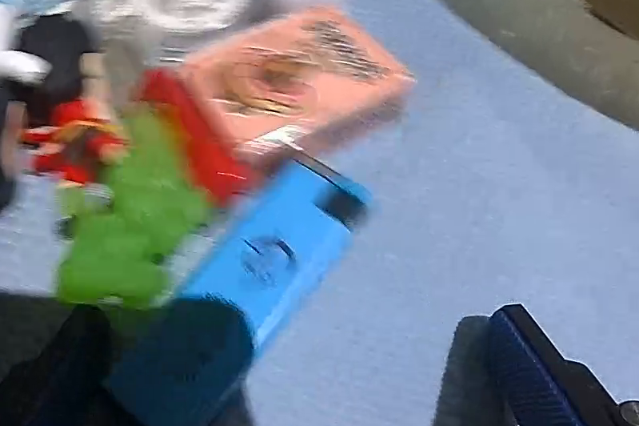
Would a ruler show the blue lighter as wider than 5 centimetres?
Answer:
no
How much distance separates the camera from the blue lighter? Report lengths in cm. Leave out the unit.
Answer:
9.8
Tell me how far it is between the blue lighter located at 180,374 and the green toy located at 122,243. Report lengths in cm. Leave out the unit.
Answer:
3.5
